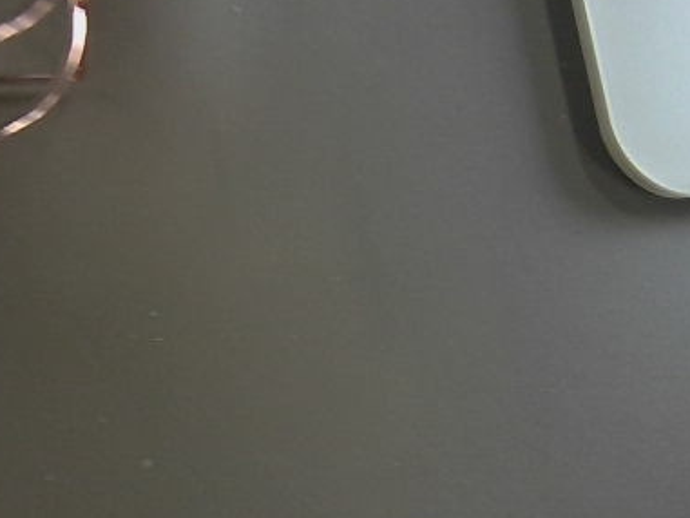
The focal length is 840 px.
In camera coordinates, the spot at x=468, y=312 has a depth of 348 mm.
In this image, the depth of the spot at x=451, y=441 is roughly 334 mm.
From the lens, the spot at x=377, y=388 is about 328 mm away.
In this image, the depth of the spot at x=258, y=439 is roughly 307 mm.
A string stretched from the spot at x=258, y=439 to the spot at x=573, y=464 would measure 132 mm.
